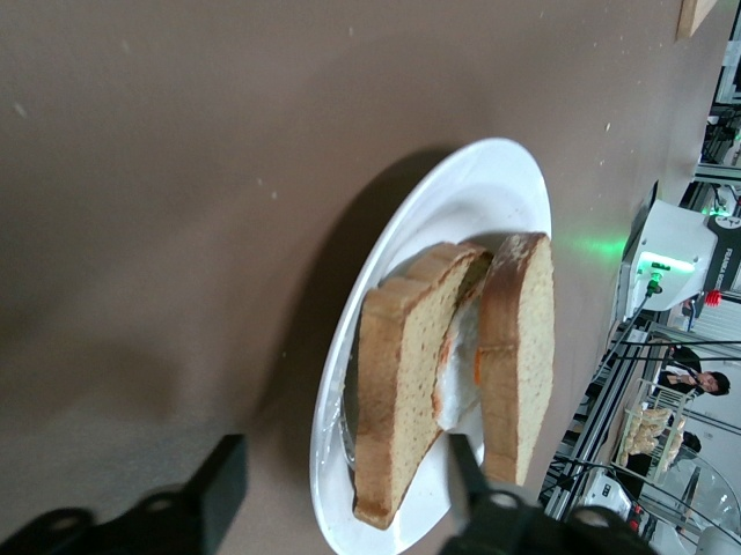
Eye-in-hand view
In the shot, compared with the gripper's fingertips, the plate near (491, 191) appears higher.
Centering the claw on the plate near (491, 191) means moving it 7.0 centimetres to the right and 10.3 centimetres up.
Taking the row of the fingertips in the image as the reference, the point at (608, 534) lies below it.
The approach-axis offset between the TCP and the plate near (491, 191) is 7.5 centimetres.
